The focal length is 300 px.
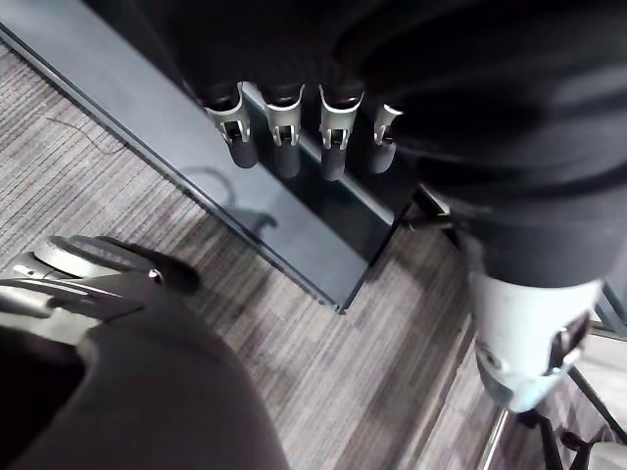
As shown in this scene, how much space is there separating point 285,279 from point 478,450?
0.757 meters

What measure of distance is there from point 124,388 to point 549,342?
0.120m

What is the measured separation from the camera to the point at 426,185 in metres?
0.076

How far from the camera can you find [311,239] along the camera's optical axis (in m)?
0.507

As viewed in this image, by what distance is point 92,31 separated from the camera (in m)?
0.394

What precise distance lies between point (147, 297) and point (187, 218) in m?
0.387

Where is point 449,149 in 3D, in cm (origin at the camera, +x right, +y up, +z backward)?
(2.6, 1.9, -6.1)

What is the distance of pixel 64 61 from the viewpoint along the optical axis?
1.252ft

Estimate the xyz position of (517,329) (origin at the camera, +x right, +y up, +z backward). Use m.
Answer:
(0.058, -0.026, -0.090)

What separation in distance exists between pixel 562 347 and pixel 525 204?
5.6 cm

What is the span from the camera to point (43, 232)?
474mm

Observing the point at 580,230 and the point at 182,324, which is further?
the point at 182,324

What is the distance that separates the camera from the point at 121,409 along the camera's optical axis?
71mm

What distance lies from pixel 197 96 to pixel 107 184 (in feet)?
1.737

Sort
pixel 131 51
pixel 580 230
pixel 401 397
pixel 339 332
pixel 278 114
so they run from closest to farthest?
pixel 580 230, pixel 278 114, pixel 131 51, pixel 339 332, pixel 401 397

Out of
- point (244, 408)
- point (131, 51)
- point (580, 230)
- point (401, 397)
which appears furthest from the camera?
point (401, 397)

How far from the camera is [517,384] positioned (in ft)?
0.343

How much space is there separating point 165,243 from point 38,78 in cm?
32.3

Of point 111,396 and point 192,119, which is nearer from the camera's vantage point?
point 111,396

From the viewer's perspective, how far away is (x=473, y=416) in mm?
838

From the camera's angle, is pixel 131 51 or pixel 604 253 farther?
pixel 131 51

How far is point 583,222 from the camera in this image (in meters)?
0.060

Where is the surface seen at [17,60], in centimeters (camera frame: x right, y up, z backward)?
(-48.5, 29.2, -46.1)
